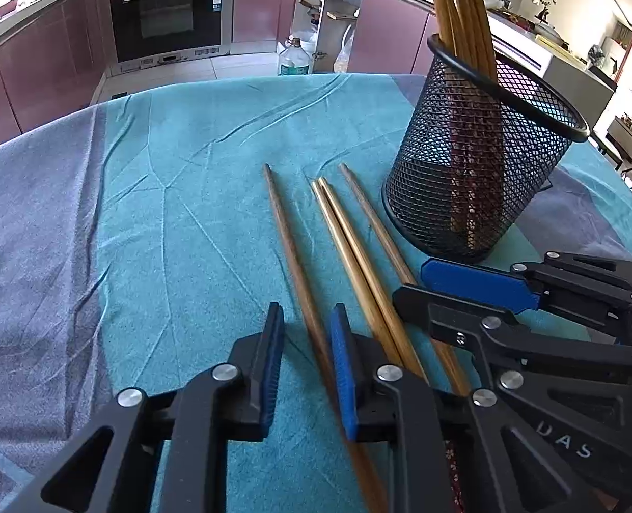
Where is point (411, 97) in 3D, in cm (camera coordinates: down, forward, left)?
(-14.2, 24.9, -8.8)

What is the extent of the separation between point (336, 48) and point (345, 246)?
64.64 inches

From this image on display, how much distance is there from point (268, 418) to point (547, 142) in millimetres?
134

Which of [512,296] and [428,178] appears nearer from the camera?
[512,296]

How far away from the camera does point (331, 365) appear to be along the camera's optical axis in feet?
0.39

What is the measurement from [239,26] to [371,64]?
1.26m

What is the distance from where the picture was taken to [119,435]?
0.05 m

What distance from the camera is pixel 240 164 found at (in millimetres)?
173

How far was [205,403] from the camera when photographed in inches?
2.57

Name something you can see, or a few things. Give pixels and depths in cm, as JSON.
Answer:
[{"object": "darkest chopstick", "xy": [290, 237], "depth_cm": 15.0}, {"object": "teal tablecloth", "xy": [200, 222], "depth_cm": 14.7}]

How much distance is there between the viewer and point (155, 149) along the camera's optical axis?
0.17 metres

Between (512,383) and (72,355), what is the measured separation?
0.516ft

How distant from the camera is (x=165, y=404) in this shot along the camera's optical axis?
6.9 cm

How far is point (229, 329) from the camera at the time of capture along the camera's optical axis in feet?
0.40

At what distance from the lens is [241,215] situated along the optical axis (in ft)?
0.50

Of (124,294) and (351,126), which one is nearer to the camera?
(124,294)

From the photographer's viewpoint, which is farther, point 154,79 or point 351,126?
point 154,79

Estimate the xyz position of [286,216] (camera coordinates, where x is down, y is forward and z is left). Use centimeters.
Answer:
(-2.0, 15.8, 1.5)
